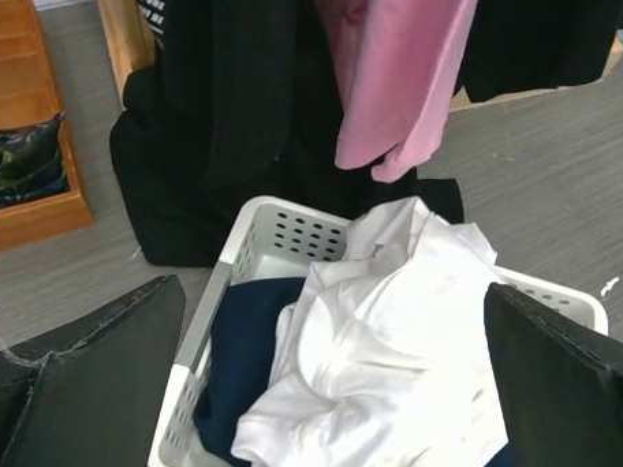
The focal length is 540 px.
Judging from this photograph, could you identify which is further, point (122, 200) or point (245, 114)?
point (122, 200)

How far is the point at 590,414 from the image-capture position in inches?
3.36

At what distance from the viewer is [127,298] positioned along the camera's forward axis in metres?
0.13

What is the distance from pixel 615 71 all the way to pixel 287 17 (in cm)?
60.8

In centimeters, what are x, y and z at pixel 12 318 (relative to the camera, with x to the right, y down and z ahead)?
(-24.0, 6.9, 44.2)

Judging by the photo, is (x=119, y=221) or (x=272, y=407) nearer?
(x=272, y=407)

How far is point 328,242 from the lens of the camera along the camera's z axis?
1.456ft

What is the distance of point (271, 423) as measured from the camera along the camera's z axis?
13.20 inches

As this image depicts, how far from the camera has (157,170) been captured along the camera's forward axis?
0.46m

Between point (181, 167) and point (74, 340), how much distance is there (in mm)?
365

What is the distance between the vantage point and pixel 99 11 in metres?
0.62

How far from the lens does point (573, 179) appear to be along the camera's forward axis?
574 mm

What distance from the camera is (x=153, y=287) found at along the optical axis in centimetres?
13.5

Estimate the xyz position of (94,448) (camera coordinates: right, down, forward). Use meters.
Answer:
(-0.040, 0.039, 0.100)

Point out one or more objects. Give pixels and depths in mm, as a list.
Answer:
- basket [299, 234]: 446 mm

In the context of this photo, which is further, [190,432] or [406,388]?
[190,432]

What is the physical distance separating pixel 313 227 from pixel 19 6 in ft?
1.31

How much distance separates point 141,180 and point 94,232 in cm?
6.6
